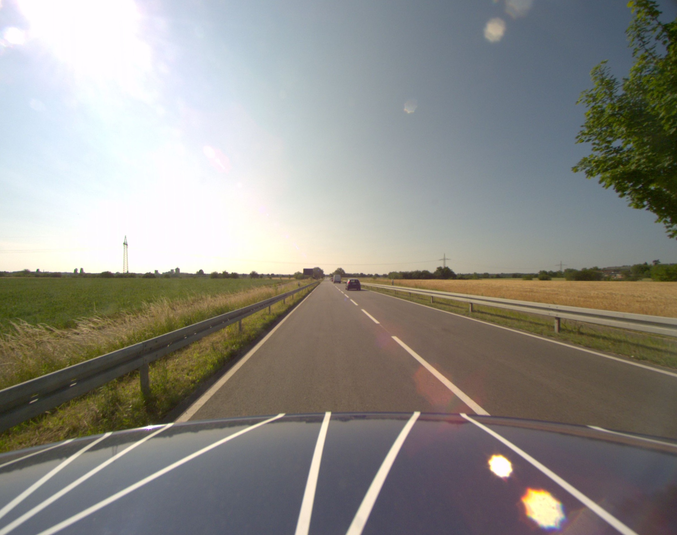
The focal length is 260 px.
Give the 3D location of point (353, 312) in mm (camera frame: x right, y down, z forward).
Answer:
(683, 2125, 12482)

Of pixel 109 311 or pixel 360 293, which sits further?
pixel 360 293

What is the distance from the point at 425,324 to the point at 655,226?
18.4 feet

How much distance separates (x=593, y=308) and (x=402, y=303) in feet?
36.7

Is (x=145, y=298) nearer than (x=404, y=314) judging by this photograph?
No

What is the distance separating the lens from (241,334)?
7353 millimetres

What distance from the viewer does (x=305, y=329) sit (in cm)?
866

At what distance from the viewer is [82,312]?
1419cm

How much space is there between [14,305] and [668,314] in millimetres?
36889

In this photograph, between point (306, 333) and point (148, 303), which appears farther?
point (148, 303)

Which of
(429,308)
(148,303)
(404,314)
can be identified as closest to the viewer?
(404,314)

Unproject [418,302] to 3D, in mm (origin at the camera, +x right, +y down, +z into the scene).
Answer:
(4692, 2078, 15560)

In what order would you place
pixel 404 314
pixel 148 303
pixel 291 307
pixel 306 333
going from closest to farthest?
pixel 306 333 → pixel 404 314 → pixel 291 307 → pixel 148 303

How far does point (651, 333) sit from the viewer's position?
4.81 m

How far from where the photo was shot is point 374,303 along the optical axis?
637 inches

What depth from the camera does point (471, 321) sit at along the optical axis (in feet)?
31.1

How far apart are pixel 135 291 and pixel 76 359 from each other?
29710 millimetres

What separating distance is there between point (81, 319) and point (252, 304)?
771 cm

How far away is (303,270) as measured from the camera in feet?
226

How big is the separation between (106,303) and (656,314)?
101 ft

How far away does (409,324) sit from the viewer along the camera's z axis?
9012 millimetres

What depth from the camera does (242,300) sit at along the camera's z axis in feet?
45.2

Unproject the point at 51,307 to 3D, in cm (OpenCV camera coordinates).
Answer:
(-1710, 236, 1493)
